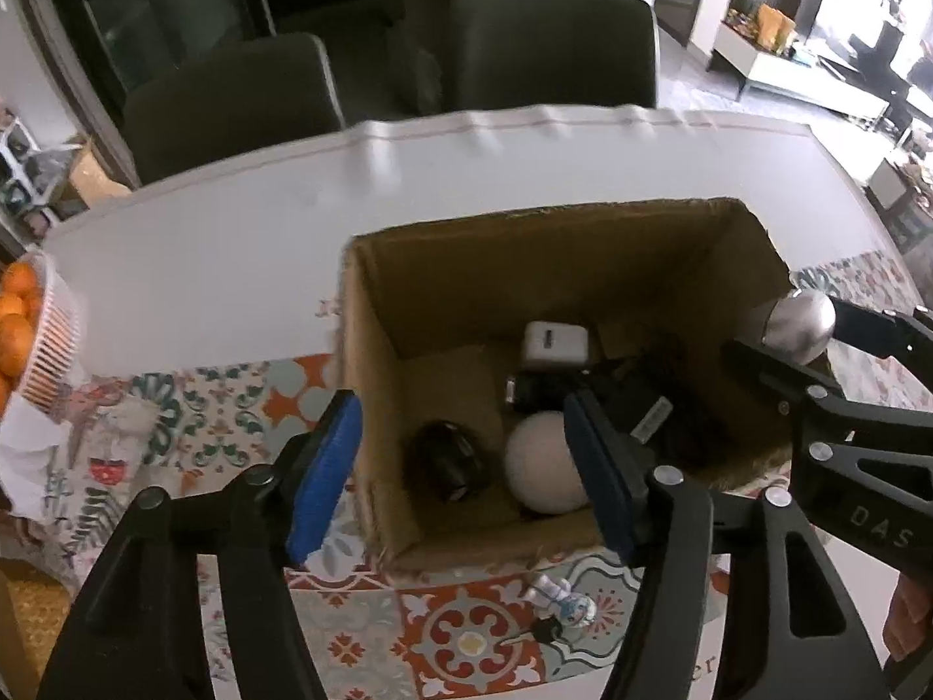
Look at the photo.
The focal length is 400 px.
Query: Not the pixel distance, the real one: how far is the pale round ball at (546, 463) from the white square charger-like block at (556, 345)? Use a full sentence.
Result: Between the pale round ball and the white square charger-like block, the distance is 8.0 cm.
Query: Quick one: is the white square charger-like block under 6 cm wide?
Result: yes
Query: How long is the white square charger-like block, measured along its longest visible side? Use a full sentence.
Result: Judging from the image, the white square charger-like block is about 4.6 cm long.
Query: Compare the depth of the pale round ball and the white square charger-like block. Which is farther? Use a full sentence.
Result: Seen from the camera, of the pale round ball and the white square charger-like block the further one is the white square charger-like block.
